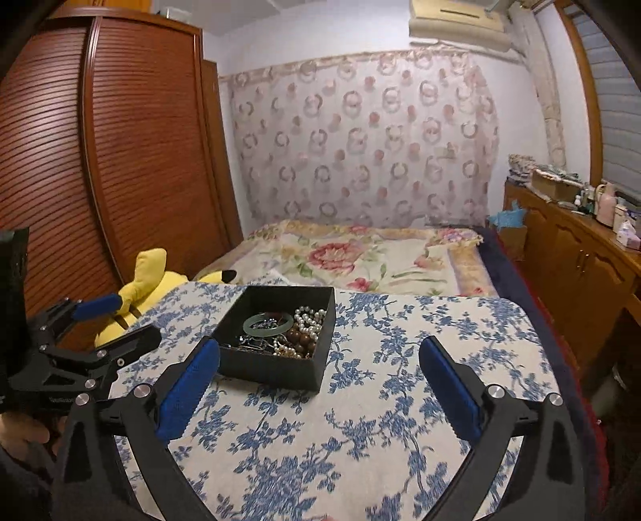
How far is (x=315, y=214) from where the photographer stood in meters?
2.204

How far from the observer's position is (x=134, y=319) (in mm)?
543

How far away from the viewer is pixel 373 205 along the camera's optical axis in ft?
6.664

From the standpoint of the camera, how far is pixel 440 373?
8.2 cm

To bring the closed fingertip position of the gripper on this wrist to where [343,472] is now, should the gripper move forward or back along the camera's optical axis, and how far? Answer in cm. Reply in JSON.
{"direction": "forward", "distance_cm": 3.1}

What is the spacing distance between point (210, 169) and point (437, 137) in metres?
1.665

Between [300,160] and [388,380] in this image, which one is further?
[300,160]

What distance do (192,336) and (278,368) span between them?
7.61 inches

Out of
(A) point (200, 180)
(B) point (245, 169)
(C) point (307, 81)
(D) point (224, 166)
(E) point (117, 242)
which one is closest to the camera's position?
(E) point (117, 242)

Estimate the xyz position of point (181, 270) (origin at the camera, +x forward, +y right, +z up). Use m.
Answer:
(1.056, -0.664, 0.001)

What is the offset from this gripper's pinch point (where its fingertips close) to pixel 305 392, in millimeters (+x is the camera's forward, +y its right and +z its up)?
(117, -16, -97)

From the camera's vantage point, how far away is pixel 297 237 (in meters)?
1.385

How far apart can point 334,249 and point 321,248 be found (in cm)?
7.7

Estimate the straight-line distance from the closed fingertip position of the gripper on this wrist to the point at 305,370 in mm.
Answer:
117

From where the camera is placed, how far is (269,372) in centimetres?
24.3

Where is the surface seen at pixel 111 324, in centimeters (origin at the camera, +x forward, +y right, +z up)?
(48.4, -56.6, -14.8)

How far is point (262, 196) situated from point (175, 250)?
4.505ft

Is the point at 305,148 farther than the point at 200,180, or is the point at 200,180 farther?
the point at 305,148

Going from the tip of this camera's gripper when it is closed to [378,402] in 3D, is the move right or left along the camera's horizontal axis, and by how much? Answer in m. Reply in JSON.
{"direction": "right", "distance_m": 0.060}

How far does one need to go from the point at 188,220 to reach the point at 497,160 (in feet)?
7.541

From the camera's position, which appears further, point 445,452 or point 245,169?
point 245,169

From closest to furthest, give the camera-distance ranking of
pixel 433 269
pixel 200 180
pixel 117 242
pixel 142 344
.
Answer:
pixel 142 344, pixel 117 242, pixel 433 269, pixel 200 180

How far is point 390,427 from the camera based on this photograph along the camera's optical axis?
0.636 feet

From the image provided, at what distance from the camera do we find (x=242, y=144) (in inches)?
79.35

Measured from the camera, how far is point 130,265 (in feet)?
2.491

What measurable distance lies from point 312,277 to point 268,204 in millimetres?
1490

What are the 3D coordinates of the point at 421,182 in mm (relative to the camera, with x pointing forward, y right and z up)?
(1820, 837, 719)
